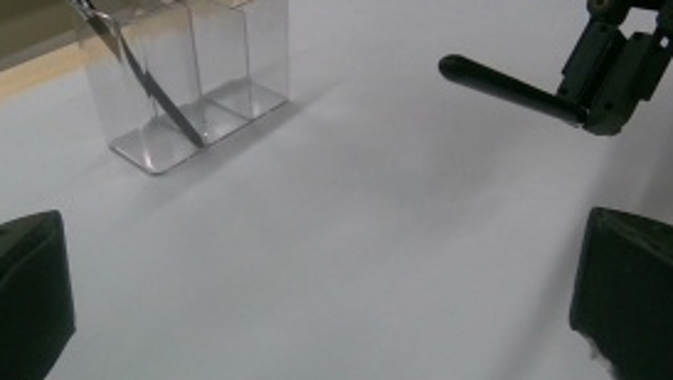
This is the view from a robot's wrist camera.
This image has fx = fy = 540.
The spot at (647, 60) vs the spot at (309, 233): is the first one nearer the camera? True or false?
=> True.
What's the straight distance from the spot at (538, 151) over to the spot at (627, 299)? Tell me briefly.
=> Looks like 11.2 inches.
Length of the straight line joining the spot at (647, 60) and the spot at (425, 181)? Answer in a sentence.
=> I'd say 5.3 inches.
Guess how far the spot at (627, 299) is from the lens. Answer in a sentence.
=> That's 3.4 inches.
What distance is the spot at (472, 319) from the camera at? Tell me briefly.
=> Approximately 9.8 inches.
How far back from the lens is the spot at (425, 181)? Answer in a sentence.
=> I'd say 12.9 inches.
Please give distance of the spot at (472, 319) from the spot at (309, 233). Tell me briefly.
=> 3.6 inches or so.
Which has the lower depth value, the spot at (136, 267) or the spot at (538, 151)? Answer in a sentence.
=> I'd say the spot at (136, 267).
